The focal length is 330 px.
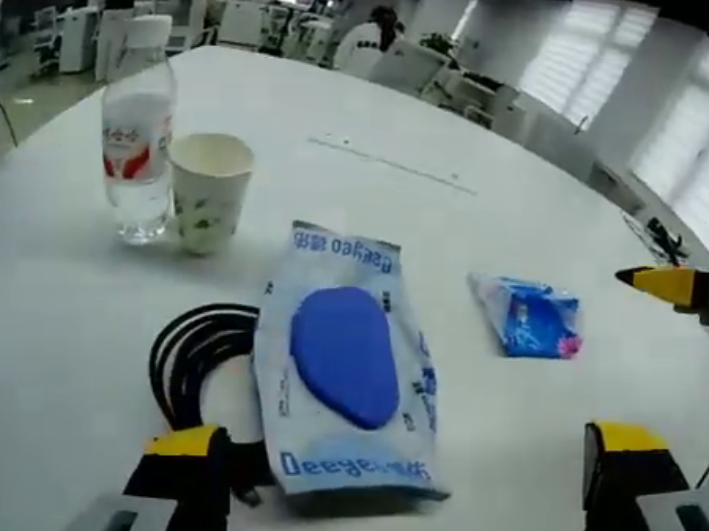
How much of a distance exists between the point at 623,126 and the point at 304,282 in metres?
3.42

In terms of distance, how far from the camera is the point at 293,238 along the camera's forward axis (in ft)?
0.90

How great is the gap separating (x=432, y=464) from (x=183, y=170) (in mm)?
249

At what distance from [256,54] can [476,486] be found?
112.8 centimetres

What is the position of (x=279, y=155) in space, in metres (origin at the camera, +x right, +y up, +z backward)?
(-0.102, 0.145, -0.419)

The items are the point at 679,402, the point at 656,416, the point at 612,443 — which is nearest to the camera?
the point at 612,443

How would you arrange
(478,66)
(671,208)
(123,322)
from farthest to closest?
(478,66) > (671,208) > (123,322)

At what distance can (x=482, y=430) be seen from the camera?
0.717 feet

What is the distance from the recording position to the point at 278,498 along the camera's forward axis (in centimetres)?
15.0

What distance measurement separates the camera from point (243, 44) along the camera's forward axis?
3895 millimetres

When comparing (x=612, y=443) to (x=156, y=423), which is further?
(x=156, y=423)

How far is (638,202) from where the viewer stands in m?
1.86

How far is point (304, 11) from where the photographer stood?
2.72 m

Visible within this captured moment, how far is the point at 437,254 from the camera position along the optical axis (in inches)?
14.49

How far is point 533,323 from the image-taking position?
0.32 meters

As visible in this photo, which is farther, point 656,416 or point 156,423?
point 656,416

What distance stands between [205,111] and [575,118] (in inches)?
148.42

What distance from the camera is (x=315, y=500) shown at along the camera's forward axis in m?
0.16

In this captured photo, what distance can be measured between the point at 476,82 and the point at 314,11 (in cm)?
193.0

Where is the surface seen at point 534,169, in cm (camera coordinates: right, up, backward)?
(54.7, 30.8, -89.3)

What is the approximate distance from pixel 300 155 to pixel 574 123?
3691 mm

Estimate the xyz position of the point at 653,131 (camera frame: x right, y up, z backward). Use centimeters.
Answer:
(247.3, 122.9, -181.0)

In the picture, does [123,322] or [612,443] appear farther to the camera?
[123,322]
